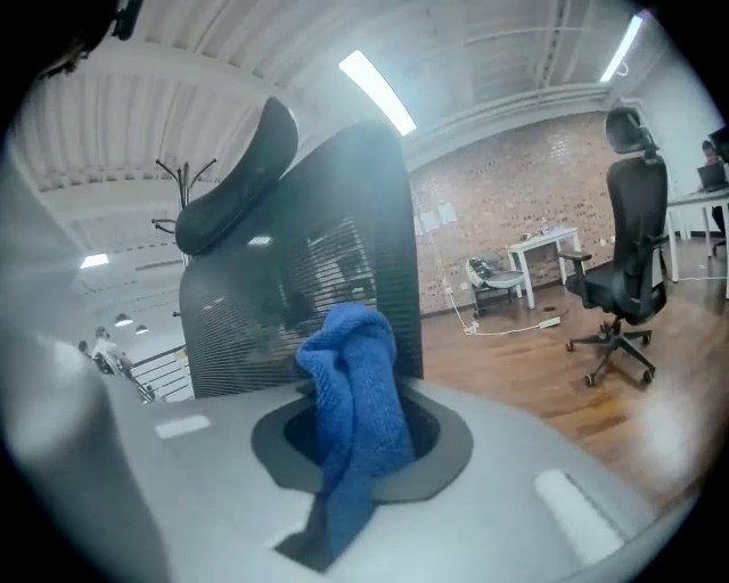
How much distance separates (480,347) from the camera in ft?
4.563

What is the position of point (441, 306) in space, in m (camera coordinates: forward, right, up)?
(2.531, 1.160, -0.278)

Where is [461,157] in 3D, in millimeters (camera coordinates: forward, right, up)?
(1937, 1375, 1893)

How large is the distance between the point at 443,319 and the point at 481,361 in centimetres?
114.0

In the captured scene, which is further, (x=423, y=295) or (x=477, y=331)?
(x=423, y=295)

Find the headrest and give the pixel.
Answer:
(234, 197)

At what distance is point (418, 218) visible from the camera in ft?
8.022

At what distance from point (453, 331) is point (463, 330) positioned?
11.0cm

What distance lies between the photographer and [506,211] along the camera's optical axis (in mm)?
1831

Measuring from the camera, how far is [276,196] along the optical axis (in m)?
0.200

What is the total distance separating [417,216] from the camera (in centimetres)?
245.1

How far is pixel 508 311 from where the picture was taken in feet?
5.593

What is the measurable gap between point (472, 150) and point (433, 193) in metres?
0.875

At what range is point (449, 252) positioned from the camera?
7.644 ft

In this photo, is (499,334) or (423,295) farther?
(423,295)

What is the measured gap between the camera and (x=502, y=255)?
1.961 m

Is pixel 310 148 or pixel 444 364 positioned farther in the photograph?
pixel 310 148

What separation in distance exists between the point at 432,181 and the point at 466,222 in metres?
0.792

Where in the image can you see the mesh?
[299,272]

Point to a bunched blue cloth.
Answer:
(354, 402)
